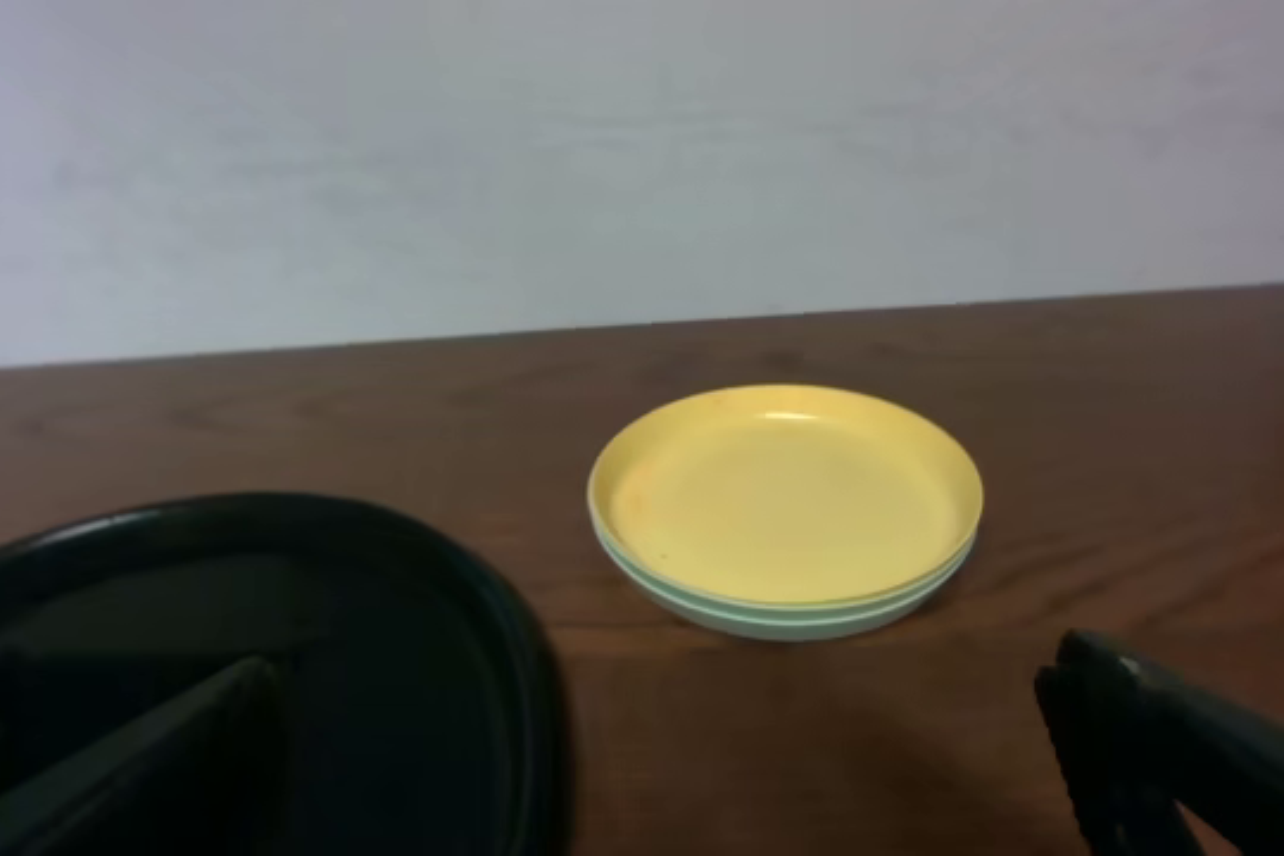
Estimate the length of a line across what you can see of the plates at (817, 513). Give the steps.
Real size: about 17.9 cm
Edge pixels: (590, 513), (980, 513)
Size in pixels = 980 - 590 = 390 px
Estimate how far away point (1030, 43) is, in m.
0.52
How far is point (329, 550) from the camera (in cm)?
38.4
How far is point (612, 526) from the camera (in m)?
0.37
